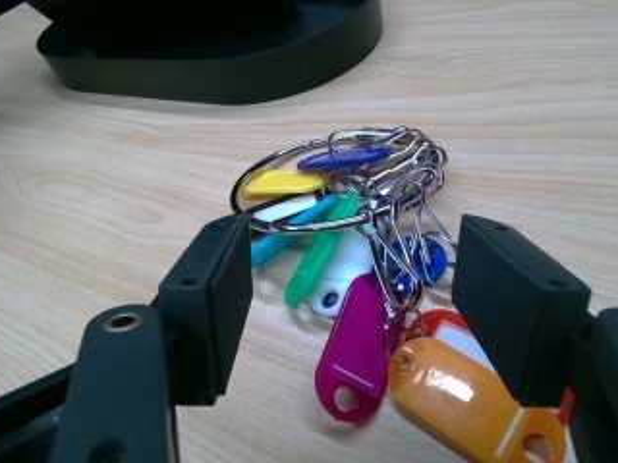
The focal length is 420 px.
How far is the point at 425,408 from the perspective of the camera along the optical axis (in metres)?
0.111

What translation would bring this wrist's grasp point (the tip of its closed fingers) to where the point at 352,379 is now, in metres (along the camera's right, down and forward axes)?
(0.001, 0.036, 0.008)

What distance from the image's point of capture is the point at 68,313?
0.177 meters

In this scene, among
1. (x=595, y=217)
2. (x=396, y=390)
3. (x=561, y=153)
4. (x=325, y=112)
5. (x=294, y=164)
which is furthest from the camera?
(x=325, y=112)

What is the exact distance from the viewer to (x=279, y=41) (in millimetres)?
305

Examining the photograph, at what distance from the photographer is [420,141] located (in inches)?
6.91

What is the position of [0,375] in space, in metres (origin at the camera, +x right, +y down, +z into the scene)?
(-0.119, 0.056, 0.164)

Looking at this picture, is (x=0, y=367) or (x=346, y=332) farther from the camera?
(x=0, y=367)

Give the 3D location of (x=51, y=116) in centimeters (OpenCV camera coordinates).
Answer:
(-19.1, -8.5, 31.4)

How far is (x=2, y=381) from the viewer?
0.162 metres

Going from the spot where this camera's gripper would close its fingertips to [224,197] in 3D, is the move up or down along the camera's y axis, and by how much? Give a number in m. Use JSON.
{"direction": "up", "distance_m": 0.023}

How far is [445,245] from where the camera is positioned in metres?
0.150

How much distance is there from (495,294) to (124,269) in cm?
15.9

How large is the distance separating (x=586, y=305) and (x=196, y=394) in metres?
0.067

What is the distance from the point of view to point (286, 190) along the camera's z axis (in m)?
0.185

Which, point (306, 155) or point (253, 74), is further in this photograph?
point (253, 74)

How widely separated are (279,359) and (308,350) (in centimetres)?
1.0

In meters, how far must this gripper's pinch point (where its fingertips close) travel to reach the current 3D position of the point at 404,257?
0.027

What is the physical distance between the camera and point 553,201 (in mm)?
159

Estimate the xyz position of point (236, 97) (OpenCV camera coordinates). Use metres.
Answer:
(-0.044, -0.082, 0.256)

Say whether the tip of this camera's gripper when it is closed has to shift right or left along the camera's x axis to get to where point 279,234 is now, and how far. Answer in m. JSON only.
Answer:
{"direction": "left", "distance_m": 0.022}

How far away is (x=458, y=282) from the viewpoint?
3.79 inches

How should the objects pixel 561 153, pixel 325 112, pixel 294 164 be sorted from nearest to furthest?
pixel 561 153
pixel 294 164
pixel 325 112

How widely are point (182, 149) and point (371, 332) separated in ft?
0.544

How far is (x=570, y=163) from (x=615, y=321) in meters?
0.129

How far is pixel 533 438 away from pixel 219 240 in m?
0.092

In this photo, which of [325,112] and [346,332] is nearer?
[346,332]
